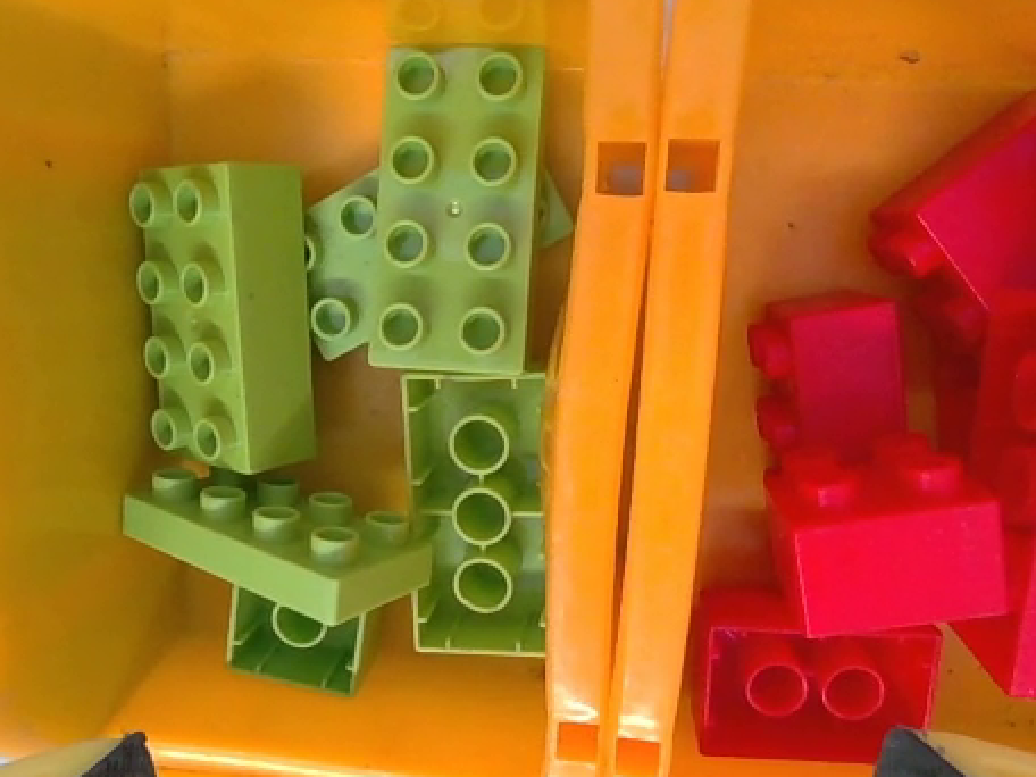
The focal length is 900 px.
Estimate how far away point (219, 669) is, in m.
0.21
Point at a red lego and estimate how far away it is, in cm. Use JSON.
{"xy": [884, 544], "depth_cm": 13.9}
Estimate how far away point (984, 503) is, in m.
0.14
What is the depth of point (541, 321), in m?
0.18
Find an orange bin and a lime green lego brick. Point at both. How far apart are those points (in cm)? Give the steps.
Orange bin: pixel (57, 46), depth ≈ 16.0 cm
Lime green lego brick: pixel (223, 273), depth ≈ 17.8 cm
Gap in the image plane ≈ 4.6 cm
Depth gap = 17.8 − 16.0 = 1.8 cm
Distance = √(gap in the image plane² + depth gap²) = √(4.6² + 1.8²) = 4.9 cm
